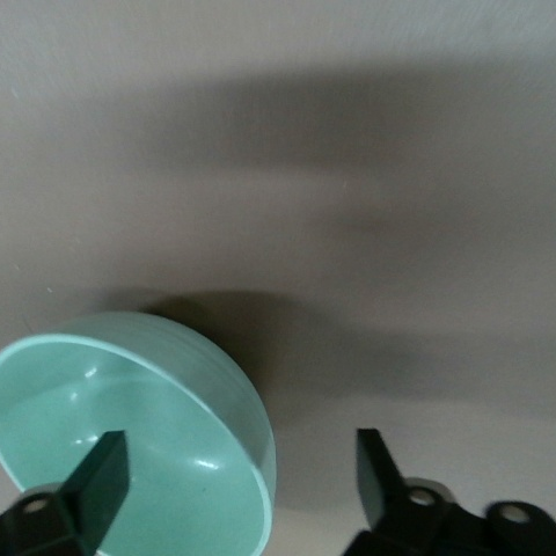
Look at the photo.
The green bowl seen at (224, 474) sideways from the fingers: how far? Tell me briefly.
Just about 0.013 meters left.
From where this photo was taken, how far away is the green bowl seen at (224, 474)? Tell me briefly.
Close to 0.233 meters.
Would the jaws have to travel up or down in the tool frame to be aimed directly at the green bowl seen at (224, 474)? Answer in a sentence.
It's down in the gripper's frame.
